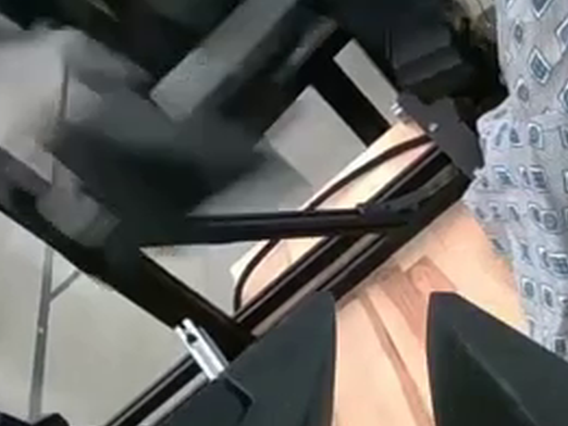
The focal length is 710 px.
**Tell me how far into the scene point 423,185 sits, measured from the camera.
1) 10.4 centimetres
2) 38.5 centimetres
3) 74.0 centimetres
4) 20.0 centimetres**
3

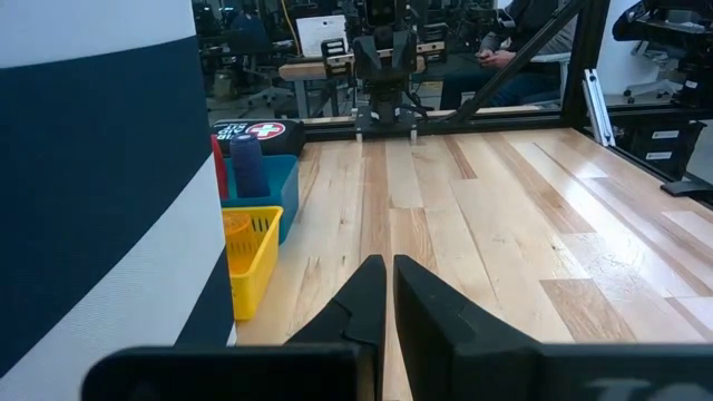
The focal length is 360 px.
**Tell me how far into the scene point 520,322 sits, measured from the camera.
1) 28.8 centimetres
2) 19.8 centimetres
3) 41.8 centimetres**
1

